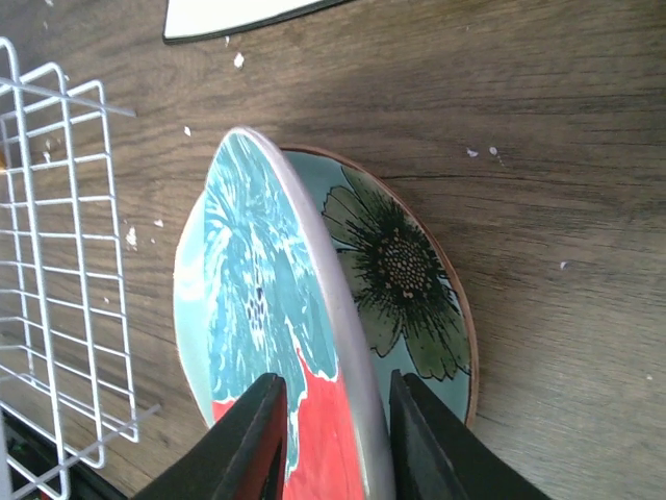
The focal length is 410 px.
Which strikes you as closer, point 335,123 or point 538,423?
point 538,423

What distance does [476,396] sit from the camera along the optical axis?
0.517 ft

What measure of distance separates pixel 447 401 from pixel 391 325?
0.041m

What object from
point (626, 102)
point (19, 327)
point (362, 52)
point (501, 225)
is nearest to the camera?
point (626, 102)

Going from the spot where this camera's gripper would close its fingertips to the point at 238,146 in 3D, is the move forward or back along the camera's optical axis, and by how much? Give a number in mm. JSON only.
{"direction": "forward", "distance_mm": 47}

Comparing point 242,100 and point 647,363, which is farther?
point 242,100

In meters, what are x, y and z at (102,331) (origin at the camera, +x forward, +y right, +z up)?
(0.375, -0.213, -0.076)

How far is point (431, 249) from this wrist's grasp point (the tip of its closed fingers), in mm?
81

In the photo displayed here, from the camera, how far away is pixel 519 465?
0.569 ft

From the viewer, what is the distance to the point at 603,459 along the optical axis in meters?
0.155

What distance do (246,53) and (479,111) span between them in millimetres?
142

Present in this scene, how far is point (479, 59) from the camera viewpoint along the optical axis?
16.3 centimetres

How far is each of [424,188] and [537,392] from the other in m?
0.098

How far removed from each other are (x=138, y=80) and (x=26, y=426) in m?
0.494

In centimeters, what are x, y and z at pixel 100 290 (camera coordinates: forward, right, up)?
(36.8, -21.0, -3.7)

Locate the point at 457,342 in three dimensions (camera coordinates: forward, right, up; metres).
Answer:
(0.161, 0.050, -0.037)

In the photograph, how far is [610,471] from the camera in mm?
154

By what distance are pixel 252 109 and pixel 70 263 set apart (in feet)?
0.901

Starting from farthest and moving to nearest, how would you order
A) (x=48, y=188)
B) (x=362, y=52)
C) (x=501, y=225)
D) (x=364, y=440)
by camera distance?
1. (x=48, y=188)
2. (x=362, y=52)
3. (x=501, y=225)
4. (x=364, y=440)

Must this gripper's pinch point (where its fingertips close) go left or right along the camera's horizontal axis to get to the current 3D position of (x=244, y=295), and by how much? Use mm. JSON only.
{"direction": "left", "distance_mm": 36}

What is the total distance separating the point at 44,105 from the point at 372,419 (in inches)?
17.42

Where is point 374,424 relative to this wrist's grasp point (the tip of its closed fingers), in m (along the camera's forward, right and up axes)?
(-0.020, 0.006, 0.002)

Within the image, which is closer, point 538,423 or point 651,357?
point 651,357

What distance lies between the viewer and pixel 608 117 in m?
0.141

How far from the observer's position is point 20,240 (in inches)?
17.76

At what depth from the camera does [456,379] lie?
0.540 feet

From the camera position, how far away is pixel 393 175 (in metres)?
0.191
